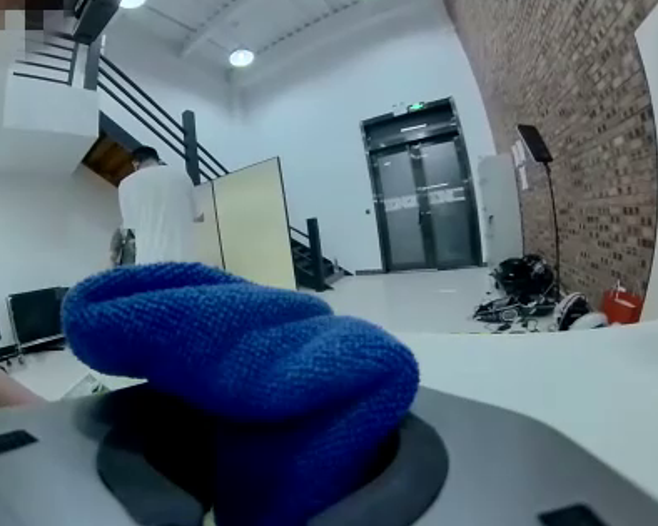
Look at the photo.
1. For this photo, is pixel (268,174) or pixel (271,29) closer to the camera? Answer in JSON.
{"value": "pixel (268,174)"}
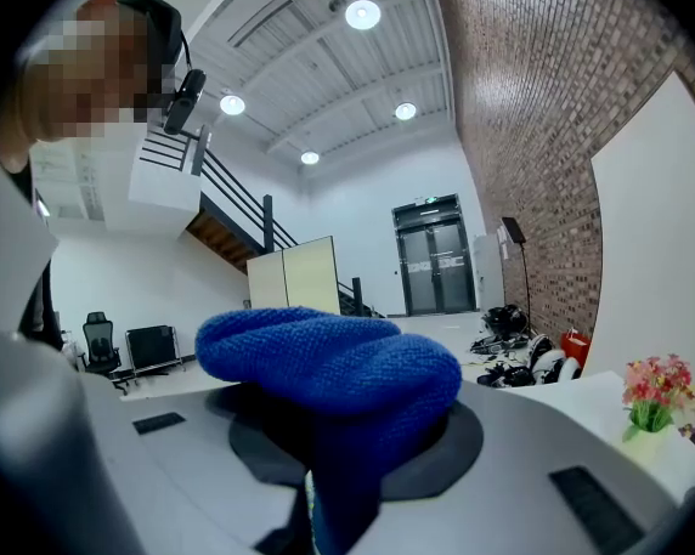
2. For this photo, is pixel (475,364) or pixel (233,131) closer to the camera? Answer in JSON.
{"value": "pixel (475,364)"}
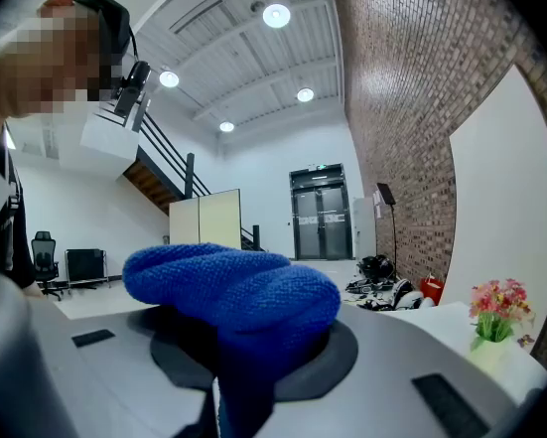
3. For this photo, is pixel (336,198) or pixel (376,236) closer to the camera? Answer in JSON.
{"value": "pixel (376,236)"}
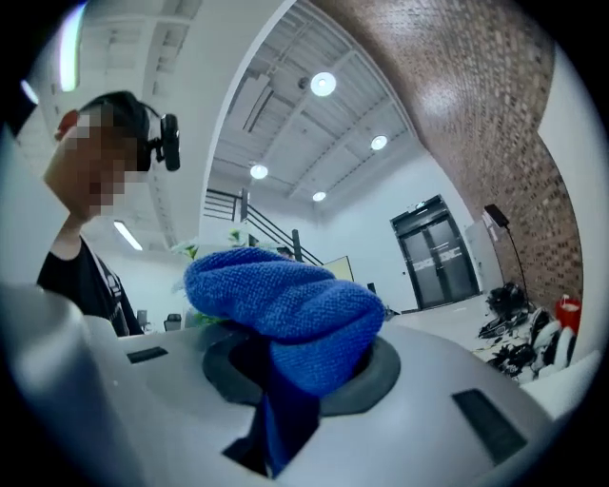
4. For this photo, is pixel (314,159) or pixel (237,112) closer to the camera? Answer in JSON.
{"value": "pixel (237,112)"}
